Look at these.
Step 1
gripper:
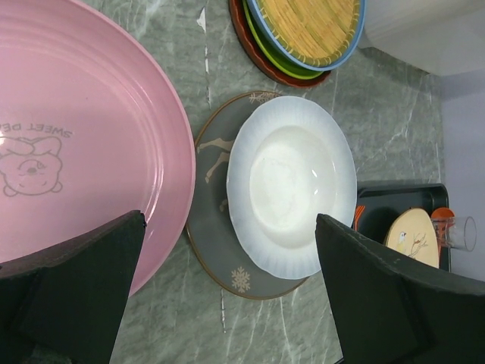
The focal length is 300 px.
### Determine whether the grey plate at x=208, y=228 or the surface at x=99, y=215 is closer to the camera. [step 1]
Closer: the surface at x=99, y=215

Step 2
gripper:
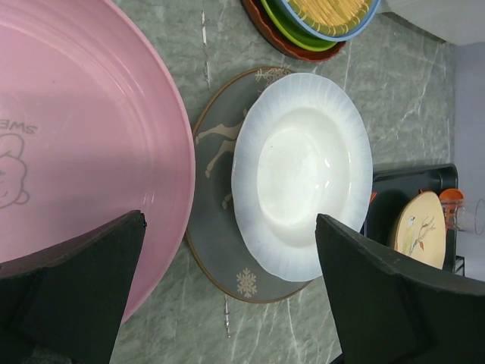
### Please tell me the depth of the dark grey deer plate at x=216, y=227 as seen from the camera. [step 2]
I'd say 9.6 in.

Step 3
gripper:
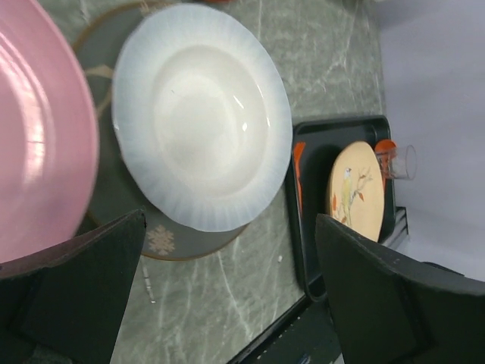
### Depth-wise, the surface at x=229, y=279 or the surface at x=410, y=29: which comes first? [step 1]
The surface at x=229, y=279 is closer.

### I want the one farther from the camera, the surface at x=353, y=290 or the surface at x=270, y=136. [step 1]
I'd go with the surface at x=270, y=136.

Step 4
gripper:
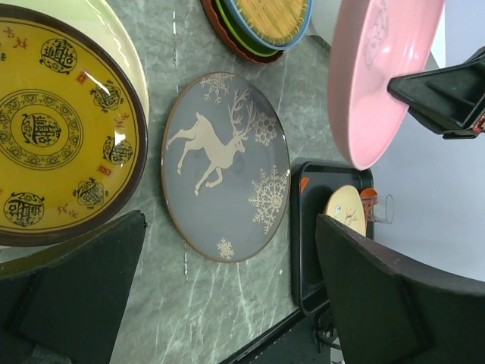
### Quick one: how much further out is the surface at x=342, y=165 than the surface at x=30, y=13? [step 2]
My estimate is 6.5 in.

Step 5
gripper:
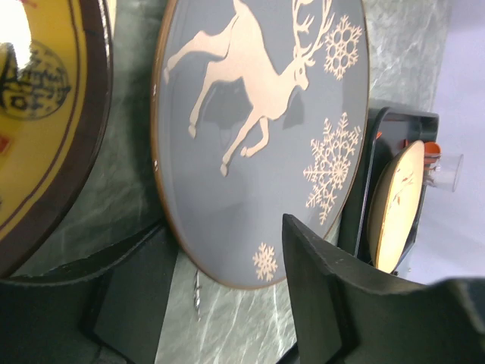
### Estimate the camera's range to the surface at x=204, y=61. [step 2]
9.6 in.

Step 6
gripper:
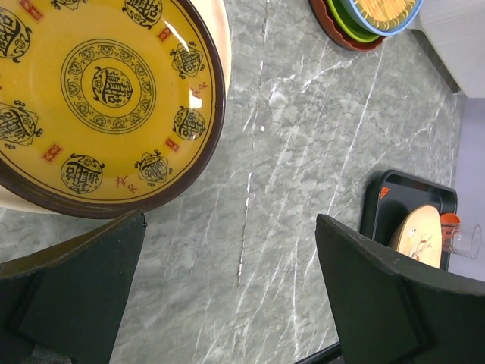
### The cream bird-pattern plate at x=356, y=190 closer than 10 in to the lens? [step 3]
no

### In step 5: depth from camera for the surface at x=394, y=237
Looks like 18.5 in.

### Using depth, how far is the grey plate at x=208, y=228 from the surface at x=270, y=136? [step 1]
Around 4.3 in.

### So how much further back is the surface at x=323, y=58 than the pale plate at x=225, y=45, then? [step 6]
Roughly 3.8 in.

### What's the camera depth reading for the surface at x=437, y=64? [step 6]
About 20.5 in.

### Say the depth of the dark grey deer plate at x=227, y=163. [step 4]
The depth is 13.7 in.

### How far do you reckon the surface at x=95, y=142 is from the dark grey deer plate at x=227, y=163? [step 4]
It comes to 6.1 in.

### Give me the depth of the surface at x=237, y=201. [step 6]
Its depth is about 10.4 in.

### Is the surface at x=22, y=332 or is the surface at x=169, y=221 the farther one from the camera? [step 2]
I think the surface at x=169, y=221.

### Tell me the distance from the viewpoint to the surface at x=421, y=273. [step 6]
3.0 in from the camera.

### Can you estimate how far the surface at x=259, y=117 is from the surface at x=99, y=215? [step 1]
Around 6.2 in.

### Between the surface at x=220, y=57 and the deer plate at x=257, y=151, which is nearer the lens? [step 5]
the surface at x=220, y=57

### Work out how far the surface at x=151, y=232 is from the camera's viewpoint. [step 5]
The depth is 4.3 in.

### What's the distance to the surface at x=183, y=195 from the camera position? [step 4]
11.5 in, roughly.

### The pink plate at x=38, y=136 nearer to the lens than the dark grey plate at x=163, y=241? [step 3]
yes

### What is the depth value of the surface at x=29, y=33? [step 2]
I'd say 5.7 in.

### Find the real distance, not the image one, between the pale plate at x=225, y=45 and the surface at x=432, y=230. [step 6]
approx 19.7 in

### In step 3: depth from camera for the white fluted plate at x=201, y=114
Its depth is about 10.5 in.

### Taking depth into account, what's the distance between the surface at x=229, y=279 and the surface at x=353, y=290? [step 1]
Best guess: 7.7 in.

